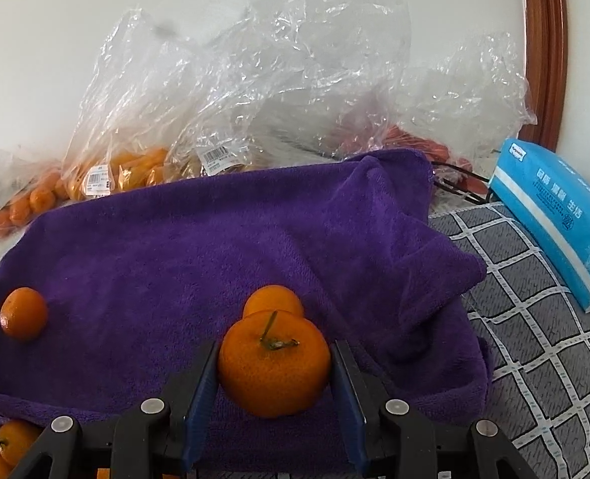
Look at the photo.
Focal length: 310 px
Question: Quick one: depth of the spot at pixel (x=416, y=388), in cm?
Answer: 12.0

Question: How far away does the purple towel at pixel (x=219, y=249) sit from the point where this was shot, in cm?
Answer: 22.1

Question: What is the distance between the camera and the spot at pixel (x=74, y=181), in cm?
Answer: 32.3

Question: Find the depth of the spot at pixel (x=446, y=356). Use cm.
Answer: 11.7

